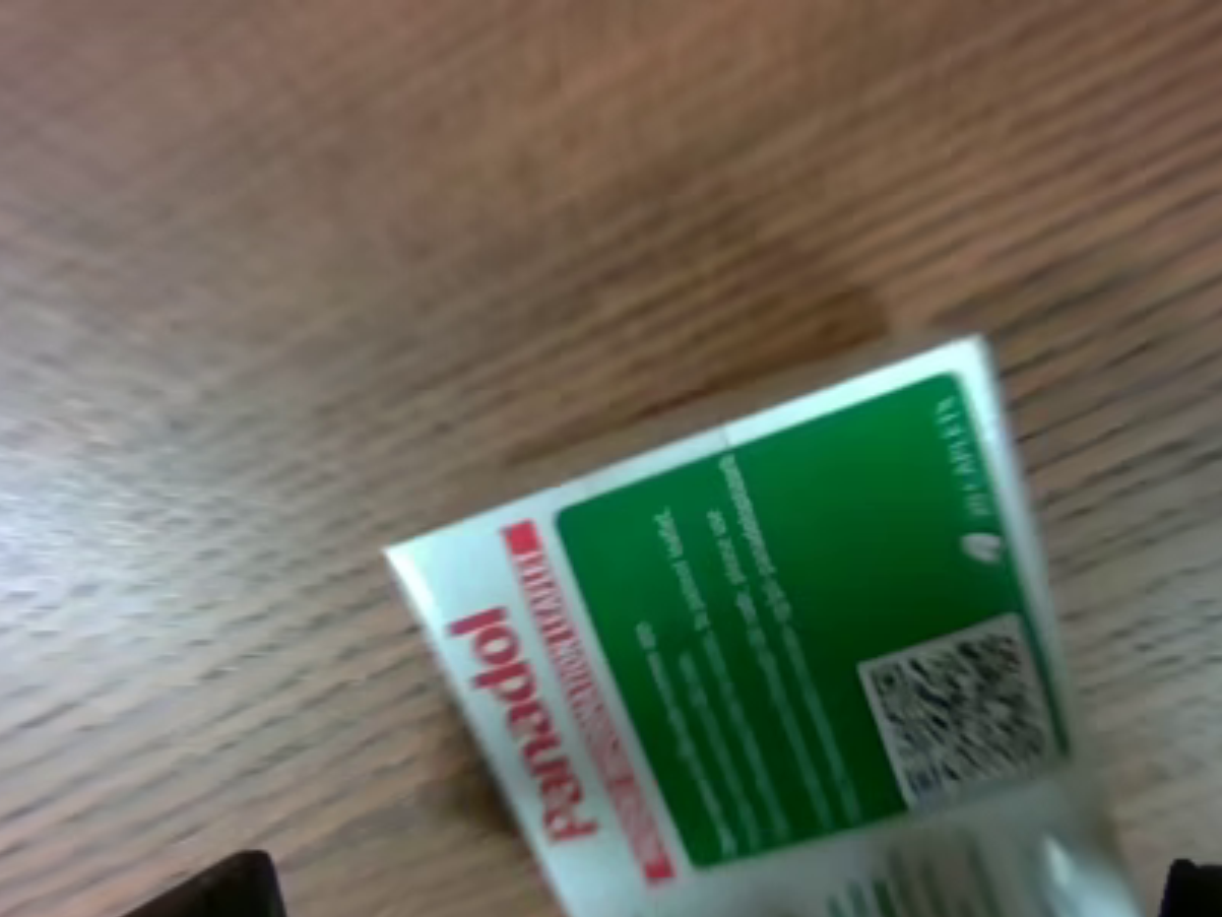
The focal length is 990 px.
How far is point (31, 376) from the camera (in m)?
0.104
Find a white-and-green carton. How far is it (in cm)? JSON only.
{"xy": [745, 635], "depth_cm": 8.1}
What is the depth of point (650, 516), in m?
0.079
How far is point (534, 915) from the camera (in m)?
0.120
